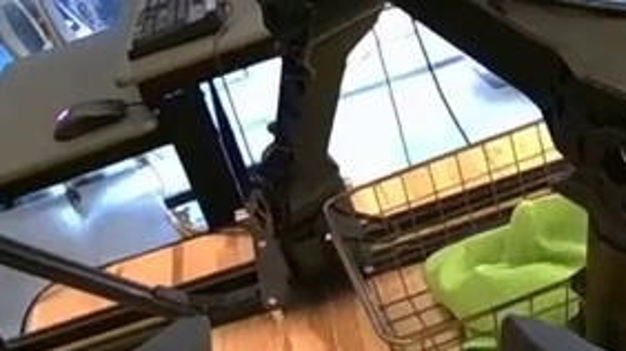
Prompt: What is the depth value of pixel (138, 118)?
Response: Around 1165 mm

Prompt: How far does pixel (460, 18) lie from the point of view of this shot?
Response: Around 373 mm

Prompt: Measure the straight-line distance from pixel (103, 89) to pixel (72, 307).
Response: Around 549 mm

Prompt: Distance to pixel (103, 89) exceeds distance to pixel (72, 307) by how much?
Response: Around 443 mm

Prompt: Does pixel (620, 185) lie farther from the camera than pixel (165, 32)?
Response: No

